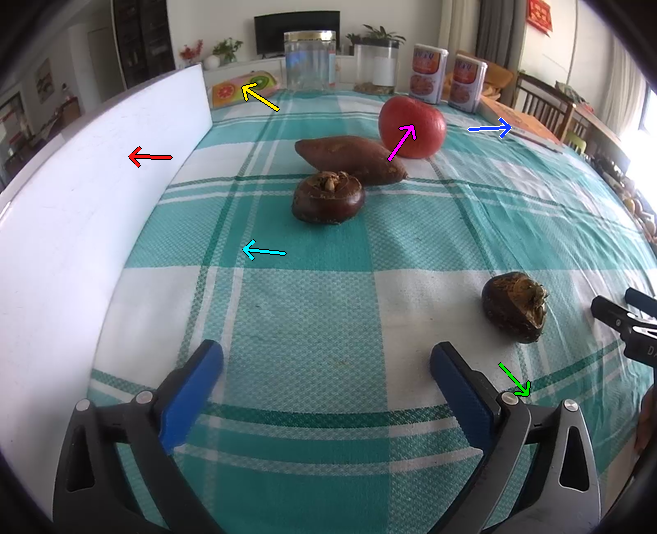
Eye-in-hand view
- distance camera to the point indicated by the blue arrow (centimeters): 32.0
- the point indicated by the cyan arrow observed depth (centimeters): 14.9
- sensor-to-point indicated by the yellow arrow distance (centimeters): 33.3
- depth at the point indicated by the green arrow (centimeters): 9.0
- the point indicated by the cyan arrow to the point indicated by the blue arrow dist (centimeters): 49.8
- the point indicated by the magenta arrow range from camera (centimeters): 18.8
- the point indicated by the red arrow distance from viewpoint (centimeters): 13.5
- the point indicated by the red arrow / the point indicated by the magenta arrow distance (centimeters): 23.4
